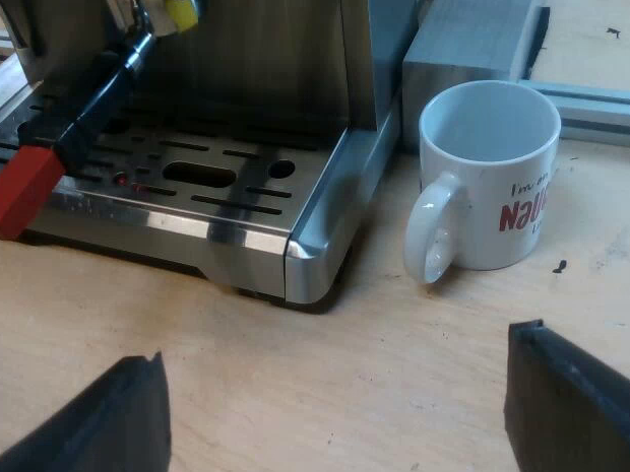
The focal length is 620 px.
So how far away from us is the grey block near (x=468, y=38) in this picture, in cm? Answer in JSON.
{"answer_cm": 45.7}
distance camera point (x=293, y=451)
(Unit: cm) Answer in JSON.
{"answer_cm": 34.8}
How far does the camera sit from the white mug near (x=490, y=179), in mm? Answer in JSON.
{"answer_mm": 352}
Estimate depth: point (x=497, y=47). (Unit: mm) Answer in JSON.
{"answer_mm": 445}
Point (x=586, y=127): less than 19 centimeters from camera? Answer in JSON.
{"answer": false}
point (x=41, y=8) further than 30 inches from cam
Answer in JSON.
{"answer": false}
